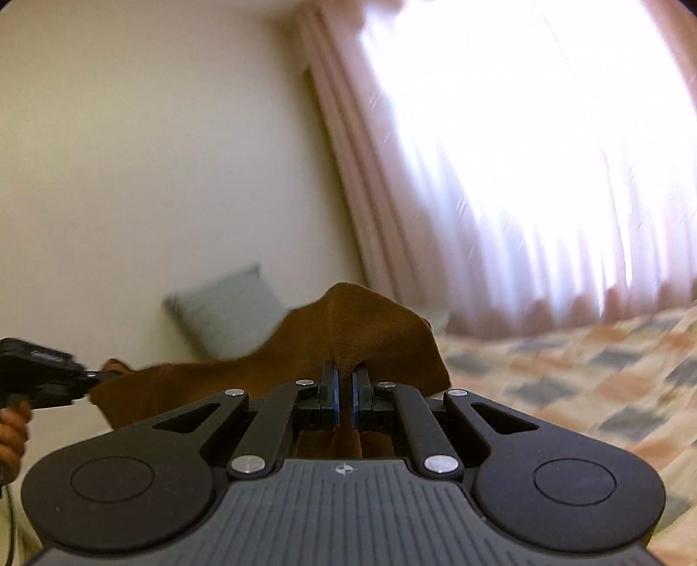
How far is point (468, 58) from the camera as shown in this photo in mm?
1226

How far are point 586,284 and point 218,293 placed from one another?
5.363ft

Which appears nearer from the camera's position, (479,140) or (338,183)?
(479,140)

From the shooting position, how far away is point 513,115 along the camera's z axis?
1.231 m

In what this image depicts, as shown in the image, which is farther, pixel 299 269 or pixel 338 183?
pixel 338 183

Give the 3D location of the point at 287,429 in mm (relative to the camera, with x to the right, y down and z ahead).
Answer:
(-15, 32, 73)

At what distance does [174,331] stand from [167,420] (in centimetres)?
106.1

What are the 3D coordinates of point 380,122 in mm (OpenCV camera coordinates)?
(173, -952, 1588)

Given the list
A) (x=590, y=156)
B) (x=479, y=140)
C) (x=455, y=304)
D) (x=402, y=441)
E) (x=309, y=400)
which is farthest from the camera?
(x=455, y=304)

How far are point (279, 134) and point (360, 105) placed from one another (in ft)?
1.590

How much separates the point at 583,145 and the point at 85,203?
1.997m

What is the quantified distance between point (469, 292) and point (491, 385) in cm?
88.6

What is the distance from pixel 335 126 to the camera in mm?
1686

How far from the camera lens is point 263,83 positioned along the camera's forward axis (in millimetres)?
1499

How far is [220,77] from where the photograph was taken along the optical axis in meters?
1.271

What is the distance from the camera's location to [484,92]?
4.135 ft

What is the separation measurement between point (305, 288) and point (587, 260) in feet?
4.546

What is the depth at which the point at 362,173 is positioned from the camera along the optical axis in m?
1.727

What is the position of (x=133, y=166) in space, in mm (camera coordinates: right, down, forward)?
(-771, -469, 920)

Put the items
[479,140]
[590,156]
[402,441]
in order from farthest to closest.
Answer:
[479,140] > [590,156] > [402,441]

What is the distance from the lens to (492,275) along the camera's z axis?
155.7 centimetres

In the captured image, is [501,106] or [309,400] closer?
[309,400]

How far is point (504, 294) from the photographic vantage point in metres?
1.551
